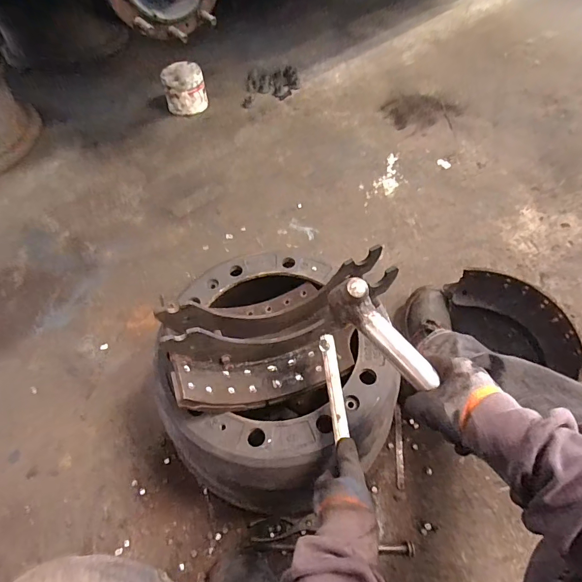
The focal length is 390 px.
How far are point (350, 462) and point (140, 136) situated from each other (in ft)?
4.766

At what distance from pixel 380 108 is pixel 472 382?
1.442m

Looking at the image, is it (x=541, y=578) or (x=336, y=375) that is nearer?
(x=541, y=578)

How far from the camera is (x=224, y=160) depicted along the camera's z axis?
140.5 centimetres

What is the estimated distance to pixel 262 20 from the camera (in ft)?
6.340

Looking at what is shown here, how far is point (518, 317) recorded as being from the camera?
2.760 ft

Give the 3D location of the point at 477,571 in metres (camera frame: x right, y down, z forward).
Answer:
(0.324, 0.487, 0.680)

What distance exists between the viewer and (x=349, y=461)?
479mm

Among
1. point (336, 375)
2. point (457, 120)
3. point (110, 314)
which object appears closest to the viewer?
point (336, 375)

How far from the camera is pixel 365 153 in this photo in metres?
1.407

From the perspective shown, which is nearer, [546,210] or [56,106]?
[546,210]

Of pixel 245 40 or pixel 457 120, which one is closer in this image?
pixel 457 120

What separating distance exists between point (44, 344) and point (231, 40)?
167.2cm

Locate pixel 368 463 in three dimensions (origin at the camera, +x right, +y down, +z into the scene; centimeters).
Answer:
(14.5, 32.3, 73.6)

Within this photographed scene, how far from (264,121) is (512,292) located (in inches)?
44.17

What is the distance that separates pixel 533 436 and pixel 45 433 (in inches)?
35.40

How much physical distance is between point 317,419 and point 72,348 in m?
0.681

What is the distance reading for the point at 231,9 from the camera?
1.838 m

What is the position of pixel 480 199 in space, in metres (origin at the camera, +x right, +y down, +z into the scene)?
(0.598, -0.288, 1.238)

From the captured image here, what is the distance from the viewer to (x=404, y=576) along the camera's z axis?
674 millimetres

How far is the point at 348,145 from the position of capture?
56.30 inches

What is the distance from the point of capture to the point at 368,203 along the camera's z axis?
1236mm

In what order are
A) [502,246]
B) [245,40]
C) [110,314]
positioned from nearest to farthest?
1. [110,314]
2. [502,246]
3. [245,40]
